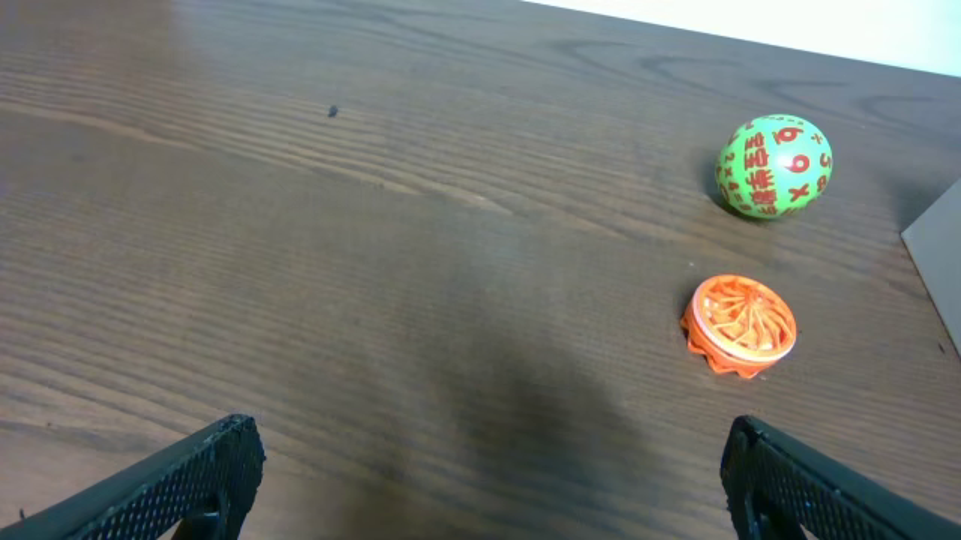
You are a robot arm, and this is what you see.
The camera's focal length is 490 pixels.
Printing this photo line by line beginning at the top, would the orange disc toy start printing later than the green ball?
yes

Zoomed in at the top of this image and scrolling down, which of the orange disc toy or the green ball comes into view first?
the green ball

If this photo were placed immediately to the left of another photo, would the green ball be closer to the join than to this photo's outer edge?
yes

